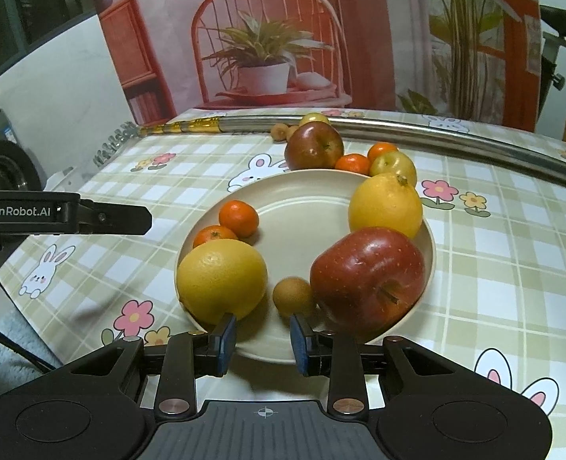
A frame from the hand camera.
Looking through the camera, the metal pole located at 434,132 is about 0.34 m away.
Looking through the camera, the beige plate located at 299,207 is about 0.29 m away.
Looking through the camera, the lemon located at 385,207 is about 0.19 m away.
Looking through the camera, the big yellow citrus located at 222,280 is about 0.17 m away.
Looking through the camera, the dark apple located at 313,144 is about 0.30 m away.
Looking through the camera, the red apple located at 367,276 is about 0.15 m away.
